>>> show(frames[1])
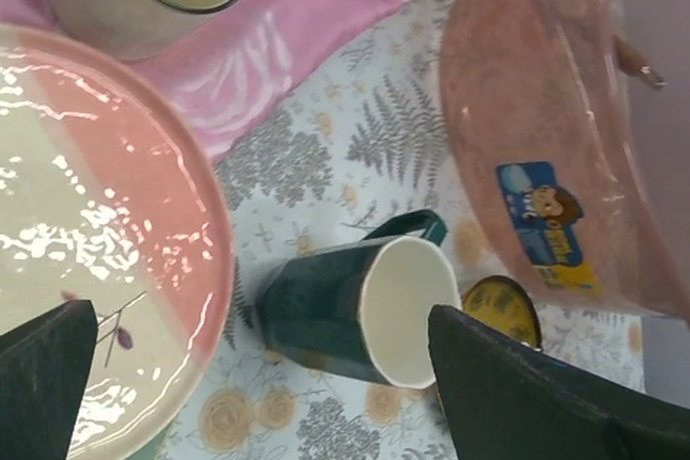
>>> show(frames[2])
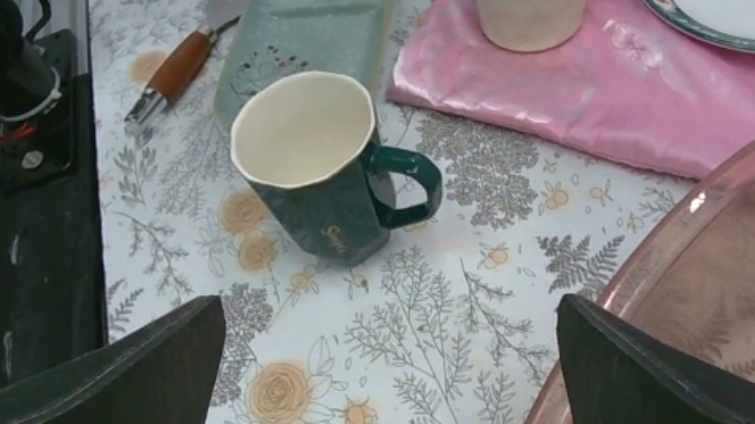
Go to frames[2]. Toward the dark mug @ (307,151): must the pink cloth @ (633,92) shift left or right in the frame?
left
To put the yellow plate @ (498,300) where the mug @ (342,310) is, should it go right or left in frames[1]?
left
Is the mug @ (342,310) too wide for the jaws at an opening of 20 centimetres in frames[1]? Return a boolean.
false
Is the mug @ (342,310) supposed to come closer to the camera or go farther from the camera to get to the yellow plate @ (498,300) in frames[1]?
farther
